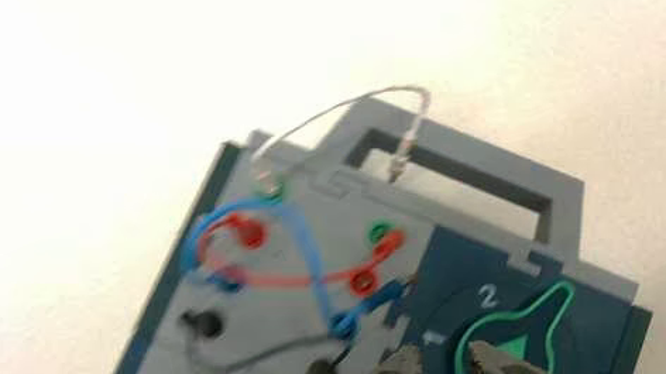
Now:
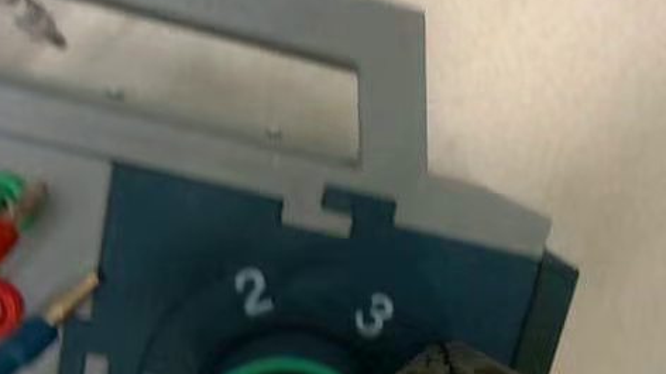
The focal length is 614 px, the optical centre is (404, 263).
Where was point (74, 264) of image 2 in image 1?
[406, 269]
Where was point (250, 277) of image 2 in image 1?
[487, 288]
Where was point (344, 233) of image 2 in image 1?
[536, 274]
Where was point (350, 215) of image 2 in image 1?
[540, 266]
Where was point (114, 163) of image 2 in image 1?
[436, 226]
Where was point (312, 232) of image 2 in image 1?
[520, 271]
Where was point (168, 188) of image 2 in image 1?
[457, 240]
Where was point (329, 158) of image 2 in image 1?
[531, 240]
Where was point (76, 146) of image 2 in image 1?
[421, 216]
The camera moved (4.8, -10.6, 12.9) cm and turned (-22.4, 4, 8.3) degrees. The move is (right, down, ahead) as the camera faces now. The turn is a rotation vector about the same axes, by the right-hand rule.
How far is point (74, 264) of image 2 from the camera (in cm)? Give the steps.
Match in image 1: (406, 269)
Lens distortion: small
Without the rotation = (406, 269) rotated by (22.4, -4, -8.3) degrees = (344, 20)
Disparity in x = 344 − 74 = 270 px
Pixels from centre = 344 − 404 = -60 px
Depth = (focal length × move right − pixels from centre × move ahead) / disparity = (614 × 4.8 − (-60) × 12.9) / 270 = (2947.2 − (-774)) / 270 = 3721.2 / 270 = 13.8 cm
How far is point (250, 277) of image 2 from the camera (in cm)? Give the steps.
Match in image 1: (487, 288)
Lens distortion: small
Without the rotation = (487, 288) rotated by (22.4, -4, -8.3) degrees = (432, 30)
Disparity in y = 30 − 277 = -247 px
Pixels from centre = 30 − 263 = -233 px
Depth = (focal length × move down − pixels from centre × move ahead) / disparity = (614 × (-10.6) − (-233) × 12.9) / (-247) = (-6508.4 − (-3005.7)) / (-247) = -3502.7 / (-247) = 14.2 cm
